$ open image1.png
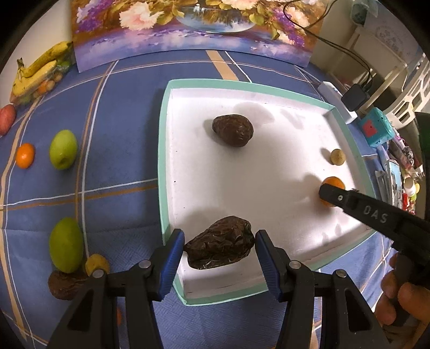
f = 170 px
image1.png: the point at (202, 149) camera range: 7 inches
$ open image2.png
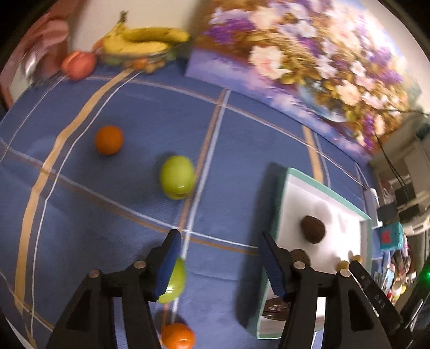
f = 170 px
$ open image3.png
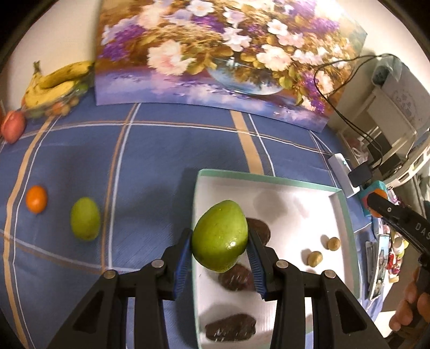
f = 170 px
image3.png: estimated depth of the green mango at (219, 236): 4 inches
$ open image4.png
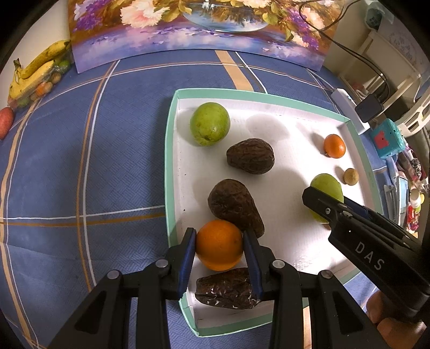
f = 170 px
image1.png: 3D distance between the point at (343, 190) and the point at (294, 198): 2 inches
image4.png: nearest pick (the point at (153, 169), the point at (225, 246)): the point at (225, 246)
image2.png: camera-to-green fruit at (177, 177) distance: 7 inches
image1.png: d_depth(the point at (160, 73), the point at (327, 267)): 2 inches
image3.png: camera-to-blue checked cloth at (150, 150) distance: 9 inches
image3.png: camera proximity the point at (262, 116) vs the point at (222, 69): the point at (222, 69)
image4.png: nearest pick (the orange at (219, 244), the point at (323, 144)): the orange at (219, 244)
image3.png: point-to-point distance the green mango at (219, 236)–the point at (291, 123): 15 inches
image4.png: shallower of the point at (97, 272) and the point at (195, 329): the point at (195, 329)
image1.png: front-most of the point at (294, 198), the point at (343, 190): the point at (343, 190)
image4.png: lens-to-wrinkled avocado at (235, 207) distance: 5 inches
